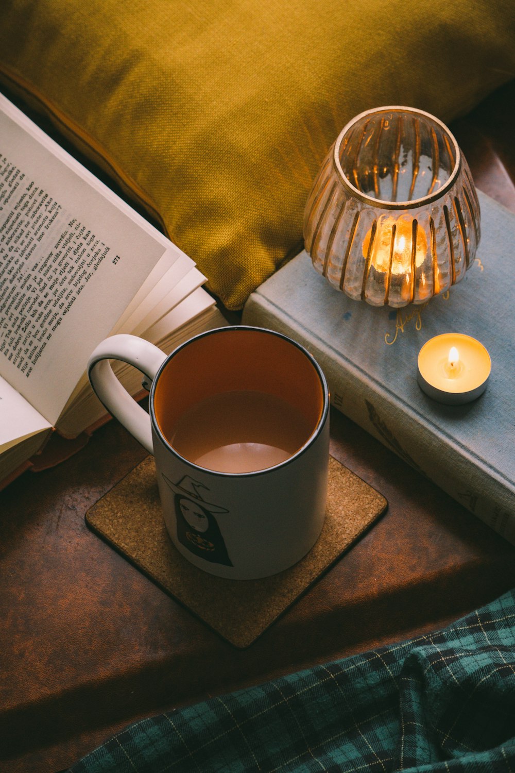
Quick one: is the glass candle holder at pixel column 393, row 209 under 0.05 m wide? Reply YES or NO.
NO
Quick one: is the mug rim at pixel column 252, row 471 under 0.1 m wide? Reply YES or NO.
YES
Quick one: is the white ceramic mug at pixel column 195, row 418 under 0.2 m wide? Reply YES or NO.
YES
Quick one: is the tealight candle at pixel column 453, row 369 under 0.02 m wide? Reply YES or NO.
NO
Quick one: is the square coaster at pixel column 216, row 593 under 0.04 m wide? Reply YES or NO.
NO
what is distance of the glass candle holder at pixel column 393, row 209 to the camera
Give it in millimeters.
Approx. 518 mm
